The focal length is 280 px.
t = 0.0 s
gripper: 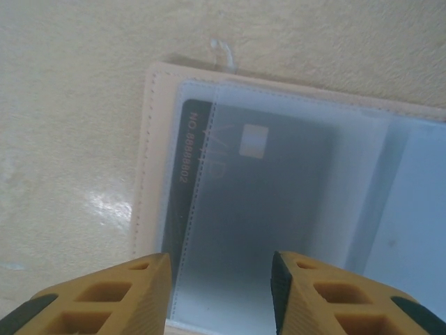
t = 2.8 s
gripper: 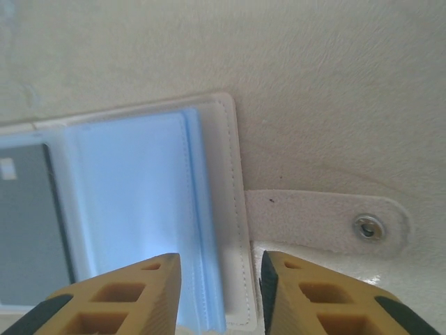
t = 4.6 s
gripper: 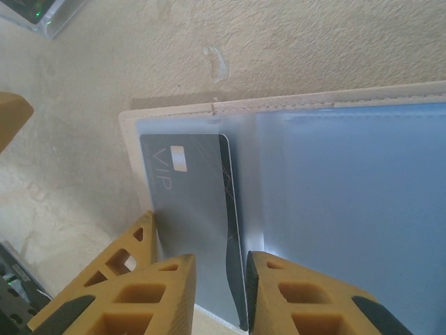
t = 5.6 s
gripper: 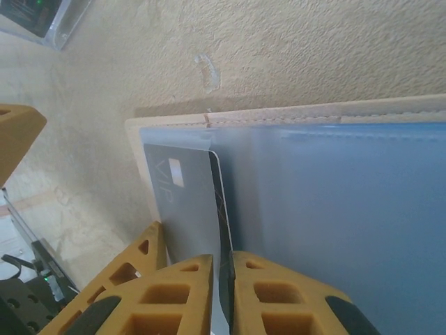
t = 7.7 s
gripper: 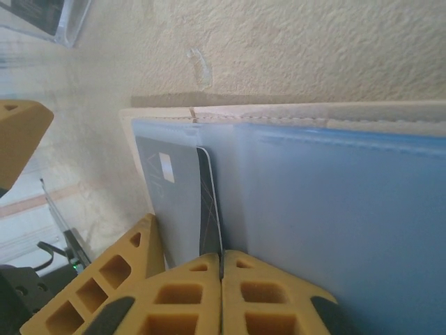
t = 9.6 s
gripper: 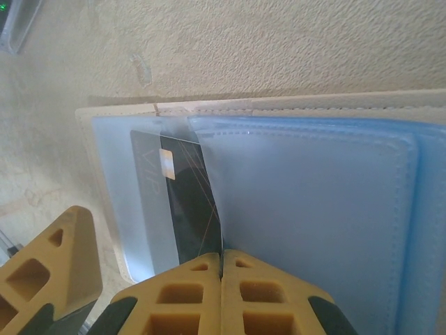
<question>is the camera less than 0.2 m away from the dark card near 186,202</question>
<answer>Yes.</answer>
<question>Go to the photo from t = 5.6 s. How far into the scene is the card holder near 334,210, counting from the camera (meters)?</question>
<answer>Roughly 0.073 m from the viewpoint.</answer>
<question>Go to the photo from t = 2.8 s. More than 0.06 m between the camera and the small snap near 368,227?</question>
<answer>Yes.</answer>
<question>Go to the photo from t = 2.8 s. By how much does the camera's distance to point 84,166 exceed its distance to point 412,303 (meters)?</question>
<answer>0.024 m, approximately.</answer>
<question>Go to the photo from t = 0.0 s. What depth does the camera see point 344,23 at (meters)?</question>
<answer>The depth is 0.091 m.</answer>
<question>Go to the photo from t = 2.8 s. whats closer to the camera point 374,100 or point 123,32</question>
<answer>Point 374,100 is the nearer one.</answer>
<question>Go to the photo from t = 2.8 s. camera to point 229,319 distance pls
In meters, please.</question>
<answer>Its depth is about 0.127 m.</answer>
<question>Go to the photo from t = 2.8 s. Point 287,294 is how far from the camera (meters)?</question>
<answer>It's 0.065 m away.</answer>
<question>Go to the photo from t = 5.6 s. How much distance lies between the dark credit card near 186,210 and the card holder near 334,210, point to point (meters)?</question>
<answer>They're about 0.063 m apart.</answer>
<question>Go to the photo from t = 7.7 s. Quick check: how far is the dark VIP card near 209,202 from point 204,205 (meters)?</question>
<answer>0.004 m or so.</answer>
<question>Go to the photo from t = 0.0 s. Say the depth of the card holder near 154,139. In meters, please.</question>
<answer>The depth is 0.107 m.</answer>
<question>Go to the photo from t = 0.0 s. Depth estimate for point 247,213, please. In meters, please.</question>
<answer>Close to 0.100 m.</answer>
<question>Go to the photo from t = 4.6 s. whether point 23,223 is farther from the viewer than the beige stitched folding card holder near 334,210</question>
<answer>Yes.</answer>
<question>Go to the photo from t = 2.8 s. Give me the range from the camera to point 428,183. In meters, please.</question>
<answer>Its depth is about 0.099 m.</answer>
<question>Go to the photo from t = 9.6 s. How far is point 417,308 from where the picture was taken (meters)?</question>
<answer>Maybe 0.067 m.</answer>
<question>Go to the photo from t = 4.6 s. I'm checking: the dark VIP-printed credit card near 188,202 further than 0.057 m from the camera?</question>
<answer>Yes.</answer>
